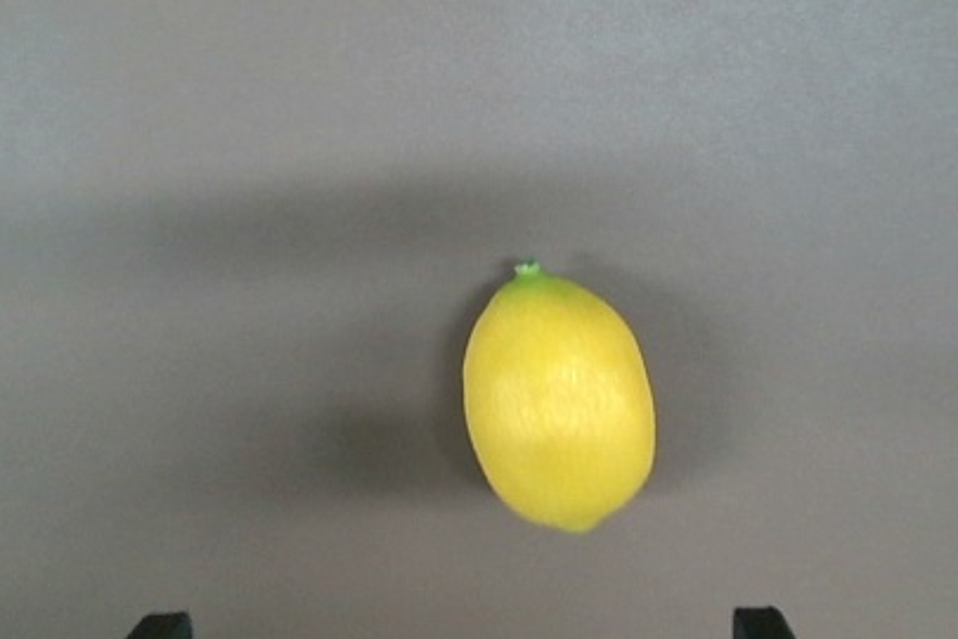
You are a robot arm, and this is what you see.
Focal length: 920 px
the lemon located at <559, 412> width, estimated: 6 cm
